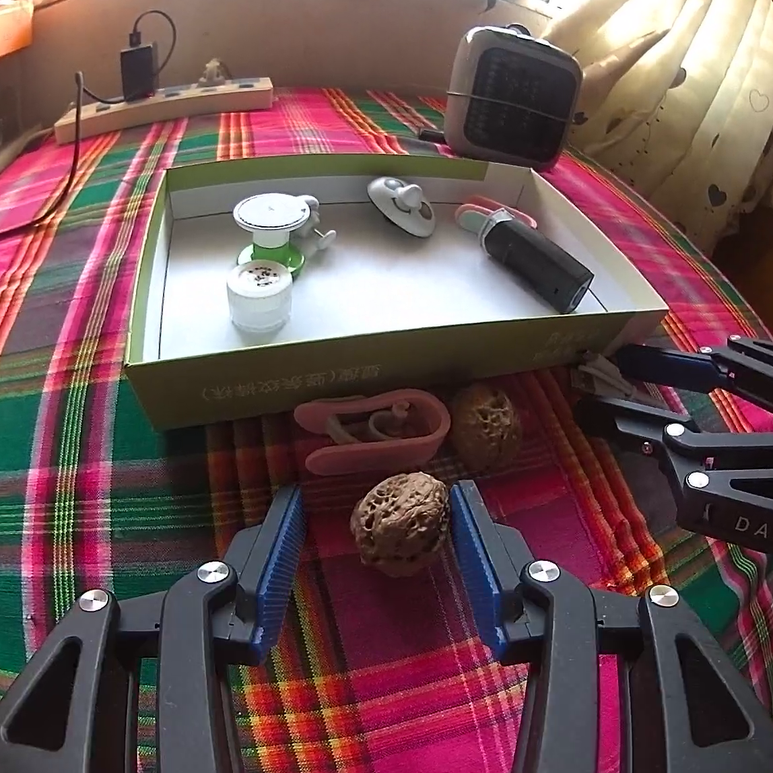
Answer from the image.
Turned a quarter turn clockwise, would the walnut at (400,522) sit above the round white gadget at (261,285) in the picture? Answer in JSON.
Answer:
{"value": "no"}
Suppose both were swapped for identical balls at the same spots. Which ball would appear larger, the round white gadget at (261,285) or the walnut at (400,522)? Answer in JSON.
Answer:
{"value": "the walnut"}
If you sort the round white gadget at (261,285) and the walnut at (400,522) by x ascending, which is at index 0, the round white gadget at (261,285) or the walnut at (400,522)? Answer in JSON.
Answer:
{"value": "the round white gadget"}
